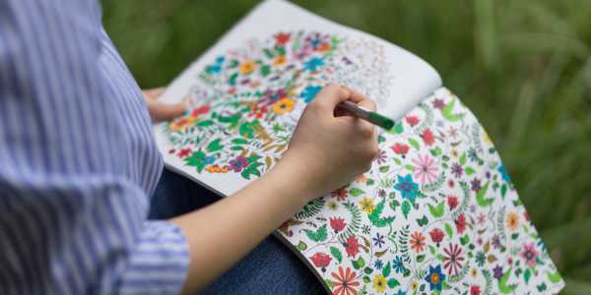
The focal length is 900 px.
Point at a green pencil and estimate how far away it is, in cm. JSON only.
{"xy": [365, 114], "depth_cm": 84.0}
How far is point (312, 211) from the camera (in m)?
0.88
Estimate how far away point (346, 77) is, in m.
0.99
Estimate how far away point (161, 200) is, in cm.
93.9
